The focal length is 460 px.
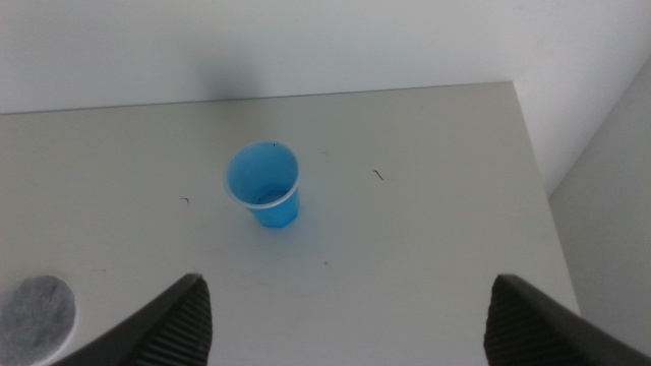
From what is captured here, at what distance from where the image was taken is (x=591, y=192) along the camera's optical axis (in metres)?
0.691

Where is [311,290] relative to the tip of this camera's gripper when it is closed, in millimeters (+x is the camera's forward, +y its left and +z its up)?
(333, 20, -75)

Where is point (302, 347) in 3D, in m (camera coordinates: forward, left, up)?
(0.427, 0.021, -0.153)

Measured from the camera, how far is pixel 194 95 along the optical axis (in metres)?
0.551

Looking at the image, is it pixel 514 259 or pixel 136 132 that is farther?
pixel 136 132

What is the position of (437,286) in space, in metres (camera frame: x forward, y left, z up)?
(0.443, -0.108, -0.100)

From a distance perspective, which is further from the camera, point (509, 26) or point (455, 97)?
point (455, 97)

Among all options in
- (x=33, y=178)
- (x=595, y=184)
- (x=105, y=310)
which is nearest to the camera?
(x=105, y=310)

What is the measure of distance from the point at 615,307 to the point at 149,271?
64.0cm

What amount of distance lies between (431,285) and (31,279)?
1.272ft

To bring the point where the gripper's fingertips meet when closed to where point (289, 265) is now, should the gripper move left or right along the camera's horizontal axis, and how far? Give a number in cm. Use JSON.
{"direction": "left", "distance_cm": 4.3}

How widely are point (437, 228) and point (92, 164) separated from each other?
0.384 metres

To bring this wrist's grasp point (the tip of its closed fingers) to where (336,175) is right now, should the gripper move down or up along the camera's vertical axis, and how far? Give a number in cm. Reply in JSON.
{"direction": "up", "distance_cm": 3.9}

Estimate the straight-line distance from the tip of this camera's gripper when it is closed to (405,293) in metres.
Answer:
0.340

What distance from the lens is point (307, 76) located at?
1.749 ft

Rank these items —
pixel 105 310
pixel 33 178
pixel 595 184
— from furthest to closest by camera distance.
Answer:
1. pixel 595 184
2. pixel 33 178
3. pixel 105 310

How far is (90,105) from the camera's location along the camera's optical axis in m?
0.552

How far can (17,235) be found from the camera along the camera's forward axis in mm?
478

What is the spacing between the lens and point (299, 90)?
0.554 meters

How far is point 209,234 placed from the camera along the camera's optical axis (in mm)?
488

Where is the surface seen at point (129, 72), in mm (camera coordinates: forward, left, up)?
(512, 217, 121)

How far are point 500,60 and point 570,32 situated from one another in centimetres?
7.3

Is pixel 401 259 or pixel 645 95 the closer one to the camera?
pixel 401 259

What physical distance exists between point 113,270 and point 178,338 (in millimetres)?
417

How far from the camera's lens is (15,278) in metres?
0.456

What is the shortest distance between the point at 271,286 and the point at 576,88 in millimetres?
446

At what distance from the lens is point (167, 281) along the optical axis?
18.19 inches
